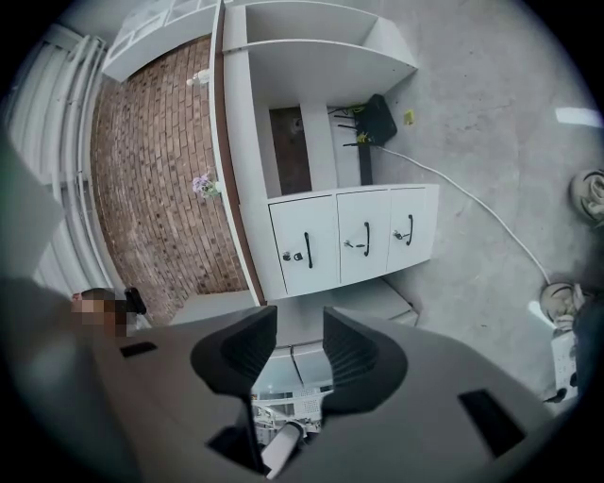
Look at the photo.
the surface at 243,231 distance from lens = 37.3cm
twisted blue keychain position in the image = not in view
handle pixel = 309,250
